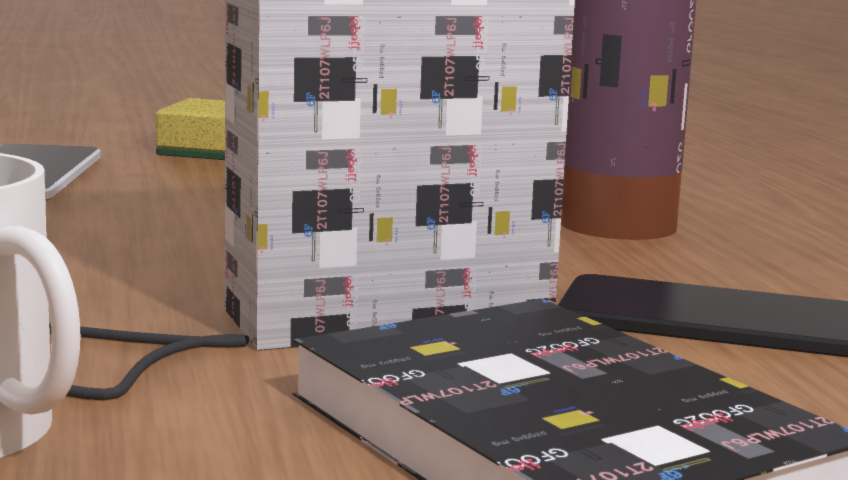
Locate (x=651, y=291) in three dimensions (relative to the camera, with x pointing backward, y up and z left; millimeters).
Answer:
(-736, -27, -120)

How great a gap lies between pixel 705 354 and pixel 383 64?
205 millimetres

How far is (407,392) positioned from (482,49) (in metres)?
0.191

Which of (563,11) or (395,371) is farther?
(563,11)

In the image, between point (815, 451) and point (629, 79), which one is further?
point (629, 79)

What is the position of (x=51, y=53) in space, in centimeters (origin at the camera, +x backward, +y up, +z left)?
(-165.0, 22.0, 44.0)

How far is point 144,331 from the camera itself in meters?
0.667

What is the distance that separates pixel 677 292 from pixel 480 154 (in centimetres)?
14.7

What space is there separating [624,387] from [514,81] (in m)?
0.178

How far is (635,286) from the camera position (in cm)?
74.4

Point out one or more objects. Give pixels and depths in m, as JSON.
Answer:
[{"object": "mug", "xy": [31, 310], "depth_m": 0.521}]

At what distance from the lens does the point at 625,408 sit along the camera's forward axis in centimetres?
52.3

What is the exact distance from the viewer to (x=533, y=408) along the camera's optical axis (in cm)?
51.9

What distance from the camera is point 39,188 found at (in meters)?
0.521

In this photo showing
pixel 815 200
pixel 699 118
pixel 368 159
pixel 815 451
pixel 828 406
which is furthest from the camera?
pixel 699 118

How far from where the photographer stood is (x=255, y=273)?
63.9 cm

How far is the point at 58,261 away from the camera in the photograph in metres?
0.487

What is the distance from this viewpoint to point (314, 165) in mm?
633
